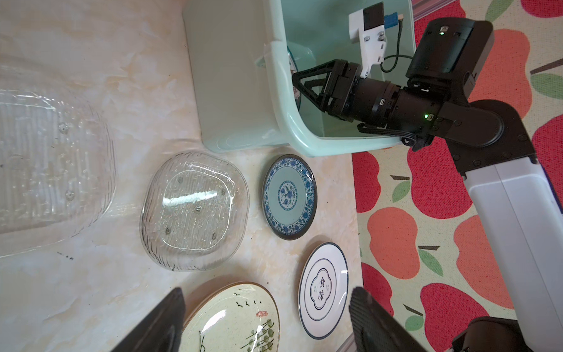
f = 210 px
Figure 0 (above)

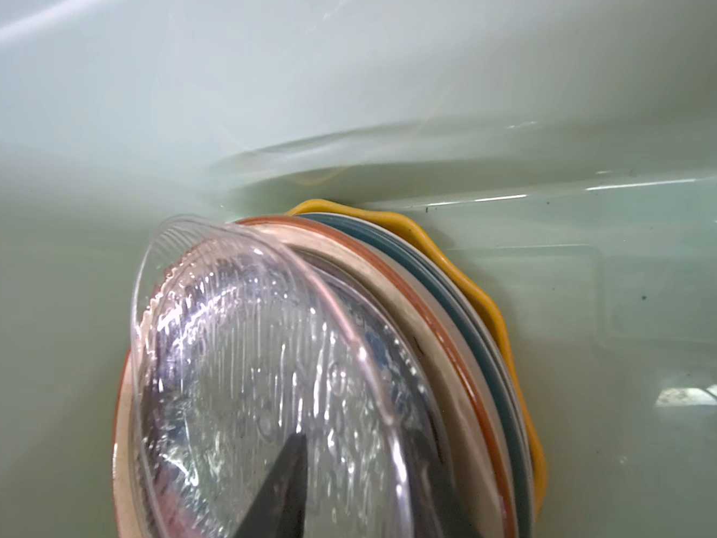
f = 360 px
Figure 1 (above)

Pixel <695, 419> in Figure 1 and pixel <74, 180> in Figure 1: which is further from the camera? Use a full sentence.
Depth comparison of pixel <695, 419> in Figure 1 and pixel <74, 180> in Figure 1: the farther is pixel <74, 180> in Figure 1.
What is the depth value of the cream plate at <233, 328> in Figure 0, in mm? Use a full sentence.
The estimated depth of the cream plate at <233, 328> in Figure 0 from the camera is 316 mm.
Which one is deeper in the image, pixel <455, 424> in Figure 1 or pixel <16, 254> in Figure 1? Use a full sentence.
Between pixel <16, 254> in Figure 1 and pixel <455, 424> in Figure 1, the more distant from the lens is pixel <16, 254> in Figure 1.
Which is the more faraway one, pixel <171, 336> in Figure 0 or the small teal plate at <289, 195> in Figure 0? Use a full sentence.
Of pixel <171, 336> in Figure 0 and the small teal plate at <289, 195> in Figure 0, the one with the larger depth is the small teal plate at <289, 195> in Figure 0.
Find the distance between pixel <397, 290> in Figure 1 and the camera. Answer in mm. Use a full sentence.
Pixel <397, 290> in Figure 1 sits 107 mm from the camera.
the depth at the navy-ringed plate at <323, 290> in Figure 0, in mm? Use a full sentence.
In camera coordinates, the navy-ringed plate at <323, 290> in Figure 0 has a depth of 479 mm.
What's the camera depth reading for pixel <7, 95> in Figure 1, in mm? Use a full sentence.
The range from the camera to pixel <7, 95> in Figure 1 is 97 mm.
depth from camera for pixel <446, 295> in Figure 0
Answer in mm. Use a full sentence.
The distance from the camera to pixel <446, 295> in Figure 0 is 543 mm.
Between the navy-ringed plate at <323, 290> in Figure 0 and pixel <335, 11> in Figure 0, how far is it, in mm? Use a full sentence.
As the crow flies, pixel <335, 11> in Figure 0 to the navy-ringed plate at <323, 290> in Figure 0 is 524 mm.
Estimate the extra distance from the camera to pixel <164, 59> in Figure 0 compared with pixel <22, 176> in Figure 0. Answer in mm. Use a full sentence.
From the viewpoint, pixel <164, 59> in Figure 0 is farther than pixel <22, 176> in Figure 0 by approximately 92 mm.
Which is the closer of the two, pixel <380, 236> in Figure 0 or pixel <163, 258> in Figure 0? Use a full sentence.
Comparing pixel <380, 236> in Figure 0 and pixel <163, 258> in Figure 0, the smaller distance from the camera belongs to pixel <163, 258> in Figure 0.
